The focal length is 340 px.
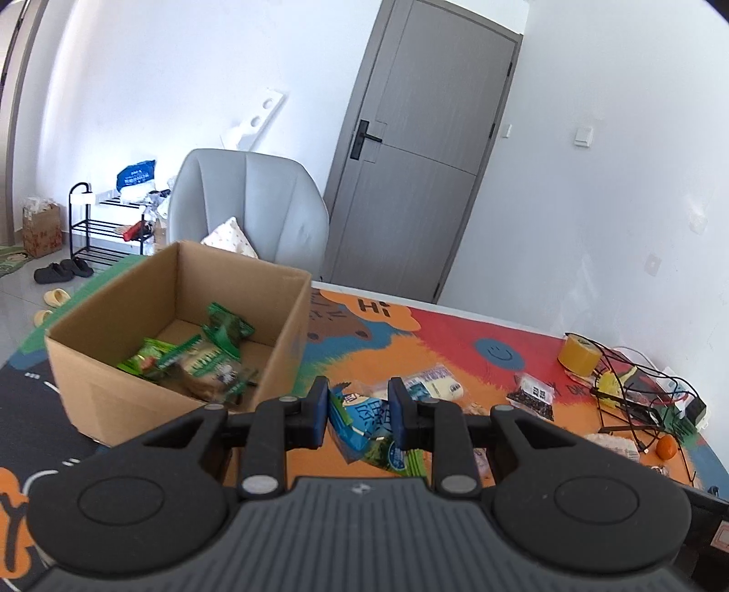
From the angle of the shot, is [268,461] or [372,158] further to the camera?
[372,158]

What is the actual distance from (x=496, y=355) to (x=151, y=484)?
0.533 metres

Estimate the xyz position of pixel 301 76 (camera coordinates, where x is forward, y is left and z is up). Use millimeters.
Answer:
(1525, 314, 1244)

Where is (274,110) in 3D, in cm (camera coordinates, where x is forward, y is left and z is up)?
(159.1, 46.3, 105.6)

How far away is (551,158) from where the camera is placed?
121.6 centimetres

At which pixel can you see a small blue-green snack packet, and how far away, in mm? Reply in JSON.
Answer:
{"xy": [365, 421], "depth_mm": 134}

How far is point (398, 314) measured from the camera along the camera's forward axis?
1.811 feet

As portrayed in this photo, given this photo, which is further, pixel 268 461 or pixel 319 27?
pixel 319 27

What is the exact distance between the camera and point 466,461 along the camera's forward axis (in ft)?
0.223

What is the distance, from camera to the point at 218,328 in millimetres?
319

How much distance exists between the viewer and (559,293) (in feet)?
3.621

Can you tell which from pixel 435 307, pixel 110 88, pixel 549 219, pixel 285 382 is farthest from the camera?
pixel 110 88

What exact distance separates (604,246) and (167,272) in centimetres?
117.7

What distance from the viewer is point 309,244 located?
96.1cm

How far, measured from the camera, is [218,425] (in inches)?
3.27

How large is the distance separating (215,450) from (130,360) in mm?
240

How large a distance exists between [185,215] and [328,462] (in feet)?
2.315

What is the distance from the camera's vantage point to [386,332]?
1.592ft

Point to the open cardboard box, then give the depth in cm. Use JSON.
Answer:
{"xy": [91, 387], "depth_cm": 15.5}
